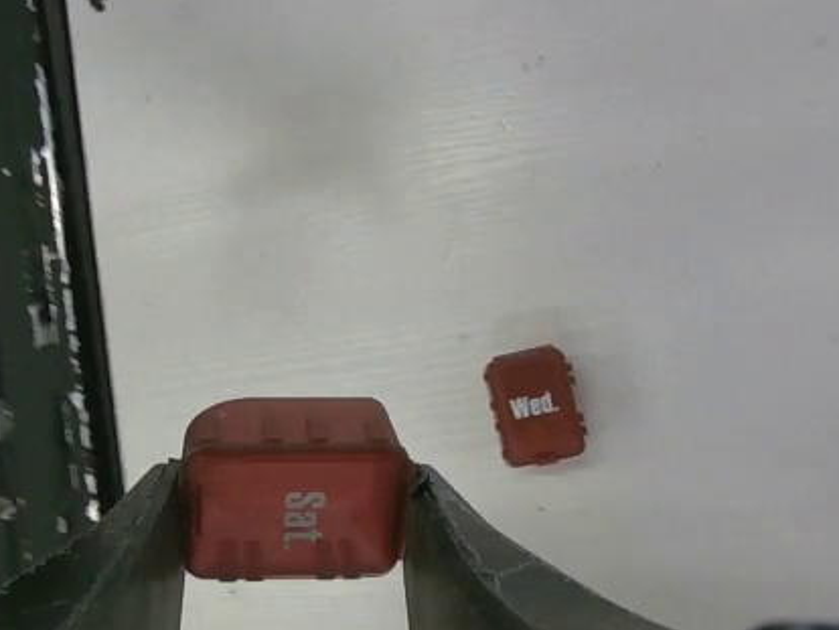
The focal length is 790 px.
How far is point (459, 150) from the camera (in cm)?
29.6
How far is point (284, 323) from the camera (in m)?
0.32
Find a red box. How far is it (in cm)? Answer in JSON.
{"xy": [296, 487], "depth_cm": 13.0}
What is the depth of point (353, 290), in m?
0.31
